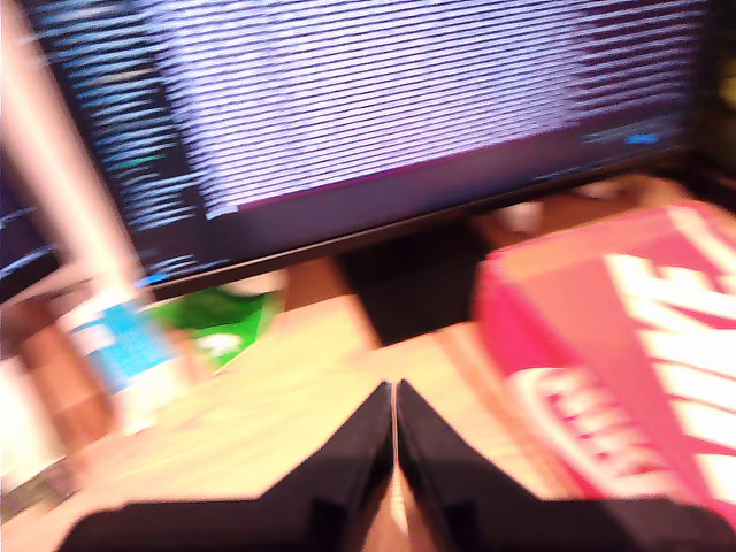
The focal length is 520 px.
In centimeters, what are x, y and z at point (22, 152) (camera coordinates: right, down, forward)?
(-26.6, -10.0, 38.8)

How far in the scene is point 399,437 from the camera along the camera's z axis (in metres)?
0.11

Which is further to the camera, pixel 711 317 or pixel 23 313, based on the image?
pixel 23 313

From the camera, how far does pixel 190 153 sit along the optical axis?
1.197 ft

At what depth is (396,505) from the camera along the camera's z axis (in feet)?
1.37

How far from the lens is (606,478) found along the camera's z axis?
14.94 inches

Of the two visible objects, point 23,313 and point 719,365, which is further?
point 23,313

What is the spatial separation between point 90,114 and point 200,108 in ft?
0.22

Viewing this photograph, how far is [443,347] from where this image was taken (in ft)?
1.72

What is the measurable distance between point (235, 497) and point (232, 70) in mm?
324

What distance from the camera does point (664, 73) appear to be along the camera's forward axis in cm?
47.8

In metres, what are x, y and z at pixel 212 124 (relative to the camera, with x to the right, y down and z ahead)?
(-0.116, -0.111, 0.358)

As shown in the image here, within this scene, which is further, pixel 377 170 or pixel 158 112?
pixel 377 170

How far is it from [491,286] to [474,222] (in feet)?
0.73

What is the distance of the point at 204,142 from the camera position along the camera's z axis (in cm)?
36.3

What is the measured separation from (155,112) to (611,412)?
362mm

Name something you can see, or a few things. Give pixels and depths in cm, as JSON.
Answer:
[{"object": "shoebox", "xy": [621, 345], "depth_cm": 38.0}]

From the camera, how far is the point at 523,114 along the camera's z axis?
1.468 feet
